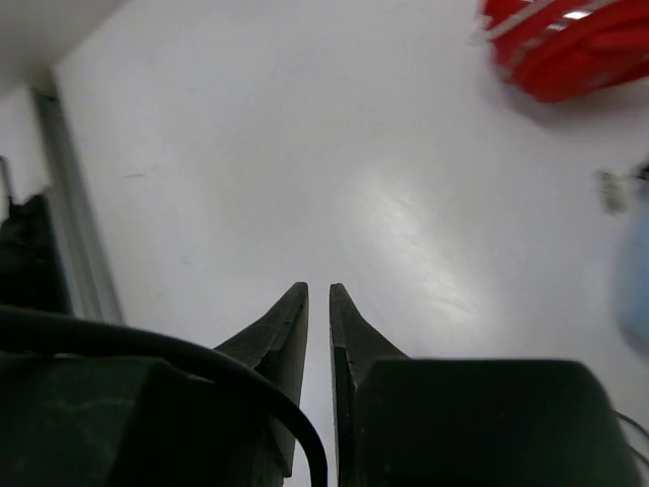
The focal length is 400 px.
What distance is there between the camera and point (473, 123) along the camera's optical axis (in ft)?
1.007

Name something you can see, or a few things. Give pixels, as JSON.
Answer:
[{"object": "black cable", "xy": [213, 365]}]

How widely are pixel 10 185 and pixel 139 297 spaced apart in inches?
10.30

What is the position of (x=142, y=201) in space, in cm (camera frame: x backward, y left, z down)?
(-41.1, 19.8, -4.1)

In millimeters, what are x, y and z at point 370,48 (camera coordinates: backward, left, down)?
(-363, -34, -176)

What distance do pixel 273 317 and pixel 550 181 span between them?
245mm

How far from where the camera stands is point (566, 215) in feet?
0.868

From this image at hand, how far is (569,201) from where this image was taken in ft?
0.875

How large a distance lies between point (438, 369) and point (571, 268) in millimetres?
264

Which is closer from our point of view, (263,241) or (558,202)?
(558,202)

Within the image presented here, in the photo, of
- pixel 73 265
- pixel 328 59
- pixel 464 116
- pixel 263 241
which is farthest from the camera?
pixel 73 265

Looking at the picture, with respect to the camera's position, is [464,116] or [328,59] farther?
[328,59]

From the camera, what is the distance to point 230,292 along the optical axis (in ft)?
1.118

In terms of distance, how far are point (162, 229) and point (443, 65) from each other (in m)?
0.299

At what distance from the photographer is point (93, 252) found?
1.400ft

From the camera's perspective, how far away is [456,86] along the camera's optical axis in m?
0.321

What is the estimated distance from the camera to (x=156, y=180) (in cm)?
41.3

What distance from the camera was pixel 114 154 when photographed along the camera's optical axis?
44.9 cm
